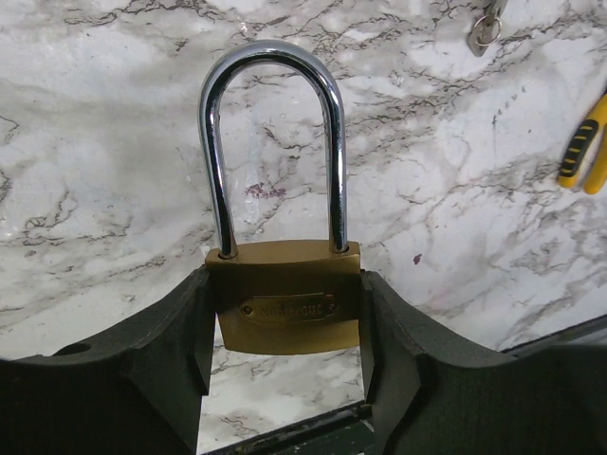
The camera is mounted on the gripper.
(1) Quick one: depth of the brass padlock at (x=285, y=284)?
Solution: Depth: 13.6 cm.
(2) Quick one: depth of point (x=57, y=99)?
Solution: Depth: 17.0 cm.
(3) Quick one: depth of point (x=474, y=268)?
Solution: Depth: 34.0 cm.
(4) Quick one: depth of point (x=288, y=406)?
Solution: Depth: 30.7 cm.
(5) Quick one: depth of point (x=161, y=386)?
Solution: Depth: 8.2 cm.
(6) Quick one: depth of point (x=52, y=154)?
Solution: Depth: 17.7 cm.
